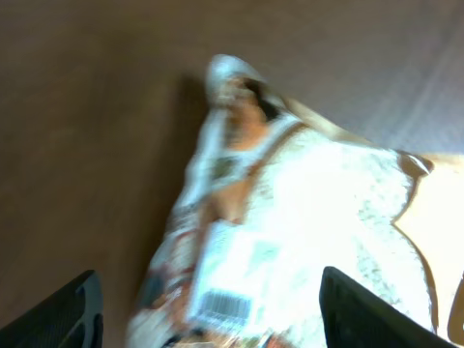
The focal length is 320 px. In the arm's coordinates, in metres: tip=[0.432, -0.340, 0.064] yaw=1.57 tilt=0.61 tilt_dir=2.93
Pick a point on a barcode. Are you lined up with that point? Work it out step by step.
Barcode: at (225, 307)
Where the gripper would land if it went straight down: (195, 261)
Offset right in the image: about 0.015 m
Offset up in the image: about -0.022 m
Image right, in the arm's axes = (cos(yaw), sin(yaw)) = (cos(1.57), sin(1.57)) = (0.001, 1.000)
Image up, in the arm's axes = (-sin(yaw), cos(yaw)) = (-1.000, 0.001)
Move = offset right * image right + offset up * image up = 0.015 * (0.001, 1.000) + (-0.022) * (-1.000, 0.001) = (0.022, 0.015) m
New position = tip + move = (0.432, -0.340) + (0.022, 0.015) = (0.454, -0.325) m
Distance to move = sqrt(0.022^2 + 0.015^2) = 0.027 m
Lined up (within 0.02 m)? 0.027 >= 0.02, so no
